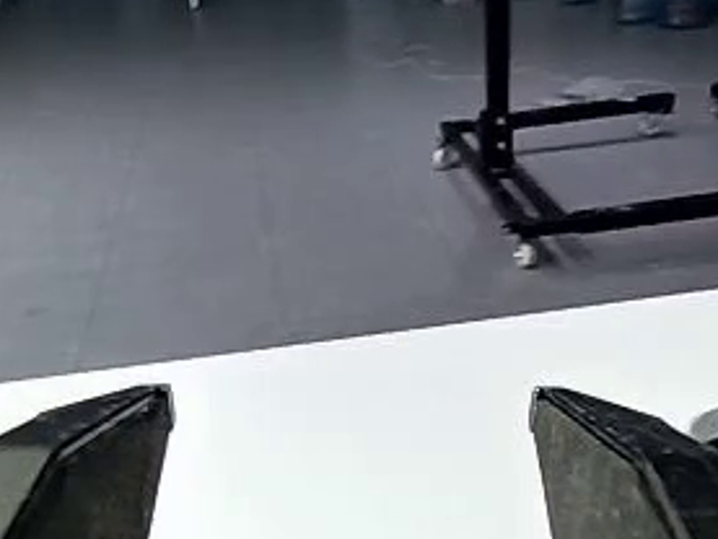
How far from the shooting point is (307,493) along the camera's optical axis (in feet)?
1.05

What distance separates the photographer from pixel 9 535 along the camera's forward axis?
59 millimetres

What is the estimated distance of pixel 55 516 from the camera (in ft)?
0.21

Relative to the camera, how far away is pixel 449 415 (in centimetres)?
36.0

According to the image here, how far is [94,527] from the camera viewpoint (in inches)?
2.77

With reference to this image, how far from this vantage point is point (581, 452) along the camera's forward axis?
0.254 feet

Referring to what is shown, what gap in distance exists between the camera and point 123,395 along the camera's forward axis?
0.09m

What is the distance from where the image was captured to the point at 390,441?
34.6 cm

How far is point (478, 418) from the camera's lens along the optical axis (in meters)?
0.36

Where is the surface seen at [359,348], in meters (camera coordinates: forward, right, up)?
(0.415, 0.000, -0.043)
